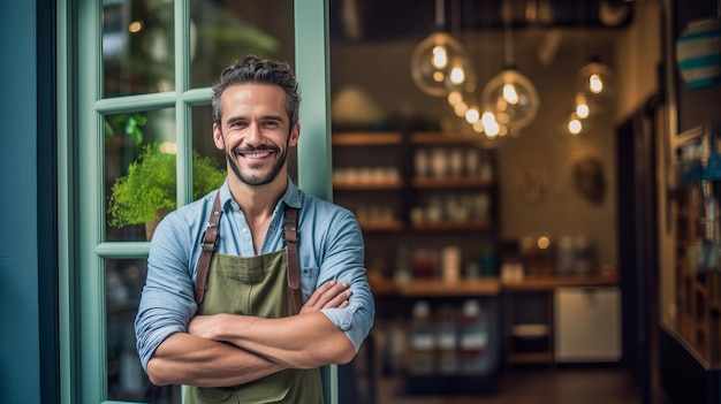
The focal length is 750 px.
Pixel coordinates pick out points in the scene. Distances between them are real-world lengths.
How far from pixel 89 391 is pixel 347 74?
6254mm

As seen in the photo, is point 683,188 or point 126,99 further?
point 683,188

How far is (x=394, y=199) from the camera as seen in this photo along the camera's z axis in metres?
8.11

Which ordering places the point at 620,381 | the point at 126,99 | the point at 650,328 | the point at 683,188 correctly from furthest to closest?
the point at 620,381 → the point at 650,328 → the point at 683,188 → the point at 126,99

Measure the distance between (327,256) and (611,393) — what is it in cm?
559

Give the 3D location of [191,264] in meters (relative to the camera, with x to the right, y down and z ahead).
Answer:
(-0.43, 0.16, 1.90)

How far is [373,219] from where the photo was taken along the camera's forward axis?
26.3ft

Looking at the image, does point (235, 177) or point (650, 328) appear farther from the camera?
point (650, 328)

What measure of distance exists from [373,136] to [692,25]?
4935 millimetres

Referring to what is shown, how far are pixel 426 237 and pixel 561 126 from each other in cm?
187

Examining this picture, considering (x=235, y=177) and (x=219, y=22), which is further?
(x=219, y=22)

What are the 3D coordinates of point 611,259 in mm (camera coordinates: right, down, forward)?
(2807, 645, 8359)

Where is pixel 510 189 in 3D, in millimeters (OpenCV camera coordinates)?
(1727, -146, 8570)

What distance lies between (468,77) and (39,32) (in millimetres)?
2794

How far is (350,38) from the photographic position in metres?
8.01

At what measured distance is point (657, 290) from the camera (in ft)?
19.5

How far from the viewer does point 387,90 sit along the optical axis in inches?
324

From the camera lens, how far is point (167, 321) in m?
1.78

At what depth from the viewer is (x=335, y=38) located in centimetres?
790

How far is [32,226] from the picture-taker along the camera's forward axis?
7.66 ft

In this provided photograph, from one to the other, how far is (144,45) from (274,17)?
445mm

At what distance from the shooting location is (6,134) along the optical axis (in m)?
2.38

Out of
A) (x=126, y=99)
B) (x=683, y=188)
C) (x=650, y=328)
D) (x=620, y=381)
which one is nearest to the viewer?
(x=126, y=99)
